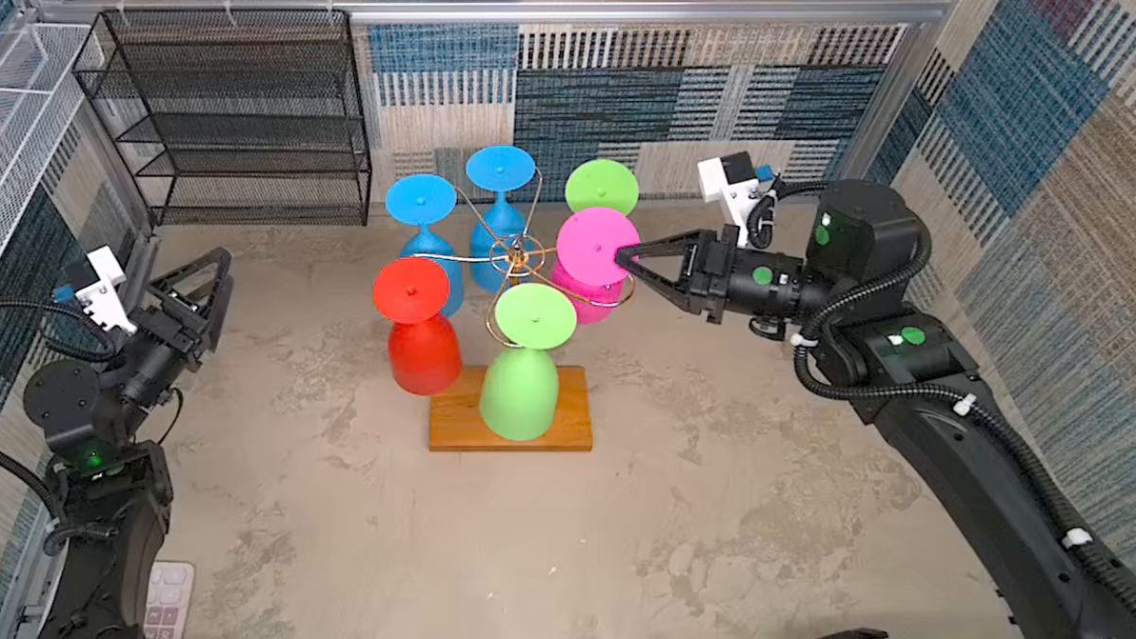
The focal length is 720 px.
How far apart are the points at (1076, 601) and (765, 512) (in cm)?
49.7
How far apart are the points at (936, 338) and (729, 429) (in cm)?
47.5
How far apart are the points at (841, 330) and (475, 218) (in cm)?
37.0
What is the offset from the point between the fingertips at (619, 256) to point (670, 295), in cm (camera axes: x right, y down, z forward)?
3.8, 3.5, -3.4
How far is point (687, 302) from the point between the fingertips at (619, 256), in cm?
7.9
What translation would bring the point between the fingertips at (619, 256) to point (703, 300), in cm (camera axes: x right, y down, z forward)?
5.5, 3.8, -6.8
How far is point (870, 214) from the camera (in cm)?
52.7
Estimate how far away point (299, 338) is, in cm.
107.3
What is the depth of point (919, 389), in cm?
49.9
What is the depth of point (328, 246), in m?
1.185
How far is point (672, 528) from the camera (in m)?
0.886
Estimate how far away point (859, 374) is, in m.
0.524
